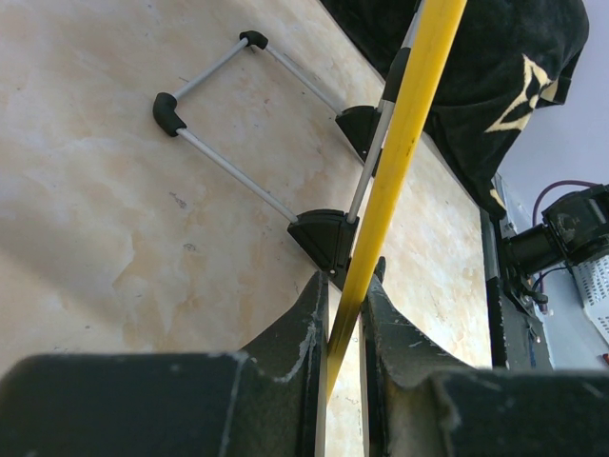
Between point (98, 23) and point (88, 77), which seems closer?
point (88, 77)

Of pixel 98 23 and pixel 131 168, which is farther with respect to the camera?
pixel 98 23

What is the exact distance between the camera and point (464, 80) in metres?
0.53

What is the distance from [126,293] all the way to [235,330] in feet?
0.17

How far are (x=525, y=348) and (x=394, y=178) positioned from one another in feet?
1.53

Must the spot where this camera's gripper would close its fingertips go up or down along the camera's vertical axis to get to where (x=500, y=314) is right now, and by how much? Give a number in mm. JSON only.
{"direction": "down", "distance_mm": 79}

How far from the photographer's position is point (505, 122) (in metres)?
0.55

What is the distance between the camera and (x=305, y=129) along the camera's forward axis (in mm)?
337

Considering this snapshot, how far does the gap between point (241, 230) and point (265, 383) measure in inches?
7.52

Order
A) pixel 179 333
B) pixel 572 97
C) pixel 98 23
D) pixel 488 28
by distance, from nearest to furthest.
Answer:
1. pixel 179 333
2. pixel 98 23
3. pixel 488 28
4. pixel 572 97

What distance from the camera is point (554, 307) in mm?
652

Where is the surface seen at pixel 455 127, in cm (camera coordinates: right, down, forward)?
(21.6, -14.5, 56.9)

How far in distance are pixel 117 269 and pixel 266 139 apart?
152mm

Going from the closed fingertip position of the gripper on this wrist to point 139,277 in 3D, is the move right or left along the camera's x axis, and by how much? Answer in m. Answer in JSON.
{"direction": "left", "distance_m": 0.082}

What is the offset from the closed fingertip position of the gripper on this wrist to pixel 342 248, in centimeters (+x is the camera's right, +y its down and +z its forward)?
(0.9, -0.7, 9.9)

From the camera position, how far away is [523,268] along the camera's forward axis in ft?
1.82

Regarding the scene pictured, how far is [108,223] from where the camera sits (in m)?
0.18

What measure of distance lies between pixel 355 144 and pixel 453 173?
0.983ft

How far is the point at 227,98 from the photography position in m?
0.28

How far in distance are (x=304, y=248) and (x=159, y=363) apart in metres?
0.22

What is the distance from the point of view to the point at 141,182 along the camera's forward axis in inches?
7.83

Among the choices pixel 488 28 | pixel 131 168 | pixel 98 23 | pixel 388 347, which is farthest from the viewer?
pixel 488 28

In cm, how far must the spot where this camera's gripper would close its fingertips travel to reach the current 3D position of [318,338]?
6.0

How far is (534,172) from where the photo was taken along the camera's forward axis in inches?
32.09

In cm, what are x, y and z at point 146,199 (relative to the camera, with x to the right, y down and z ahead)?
(-7.2, -1.3, 19.6)

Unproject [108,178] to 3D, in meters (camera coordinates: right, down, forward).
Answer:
(-0.085, -0.022, 0.187)

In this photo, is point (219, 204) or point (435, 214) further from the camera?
point (435, 214)
